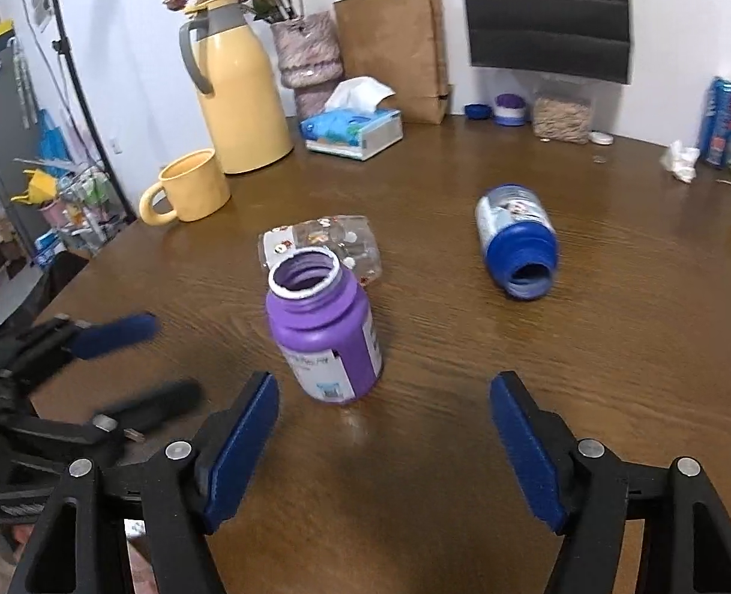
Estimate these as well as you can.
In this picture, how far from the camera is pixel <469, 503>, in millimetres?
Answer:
186 millimetres
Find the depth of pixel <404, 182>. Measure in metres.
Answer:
0.464 metres
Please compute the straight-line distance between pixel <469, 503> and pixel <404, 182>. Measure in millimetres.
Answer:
388 millimetres
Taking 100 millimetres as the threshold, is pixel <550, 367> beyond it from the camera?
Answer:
Yes
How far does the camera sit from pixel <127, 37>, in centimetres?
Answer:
84.7 centimetres
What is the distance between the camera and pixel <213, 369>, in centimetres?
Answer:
29.2 centimetres
